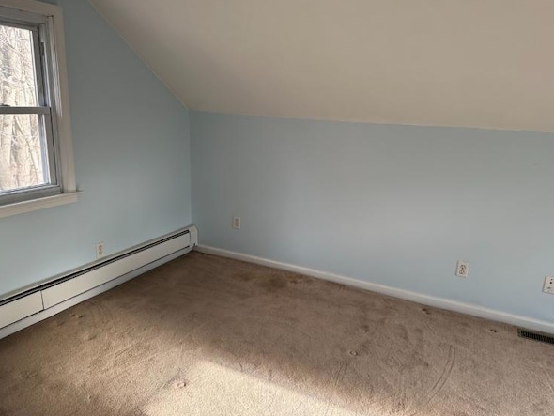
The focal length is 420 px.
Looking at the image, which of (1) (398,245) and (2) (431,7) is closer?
(2) (431,7)

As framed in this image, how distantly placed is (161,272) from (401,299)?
1939mm

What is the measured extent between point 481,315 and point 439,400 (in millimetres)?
1049

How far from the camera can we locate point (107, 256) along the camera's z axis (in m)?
3.13

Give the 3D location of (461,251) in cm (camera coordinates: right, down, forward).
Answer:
(129, 30, 293)

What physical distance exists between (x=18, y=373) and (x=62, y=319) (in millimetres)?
548

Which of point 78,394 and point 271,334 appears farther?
point 271,334

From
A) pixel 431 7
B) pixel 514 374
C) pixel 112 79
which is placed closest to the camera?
pixel 431 7

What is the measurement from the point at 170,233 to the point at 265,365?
1782mm

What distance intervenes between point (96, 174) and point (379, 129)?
2068mm

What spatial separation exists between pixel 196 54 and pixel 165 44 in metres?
0.23

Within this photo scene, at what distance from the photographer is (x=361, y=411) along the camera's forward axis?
6.59 ft

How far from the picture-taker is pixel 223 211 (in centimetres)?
381

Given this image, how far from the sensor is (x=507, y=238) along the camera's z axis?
2781mm

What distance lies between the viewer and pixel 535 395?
2164 mm

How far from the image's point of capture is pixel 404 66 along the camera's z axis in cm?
237

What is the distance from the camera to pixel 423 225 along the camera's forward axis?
118 inches

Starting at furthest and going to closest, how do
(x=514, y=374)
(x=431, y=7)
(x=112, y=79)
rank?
(x=112, y=79) → (x=514, y=374) → (x=431, y=7)

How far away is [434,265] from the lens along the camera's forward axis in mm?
3038

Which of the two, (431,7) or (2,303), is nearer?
(431,7)

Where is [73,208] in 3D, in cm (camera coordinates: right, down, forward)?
(-140, 0, 284)

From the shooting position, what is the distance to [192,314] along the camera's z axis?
2.85m

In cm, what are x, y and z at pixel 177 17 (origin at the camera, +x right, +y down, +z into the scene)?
(-62, -119, 258)
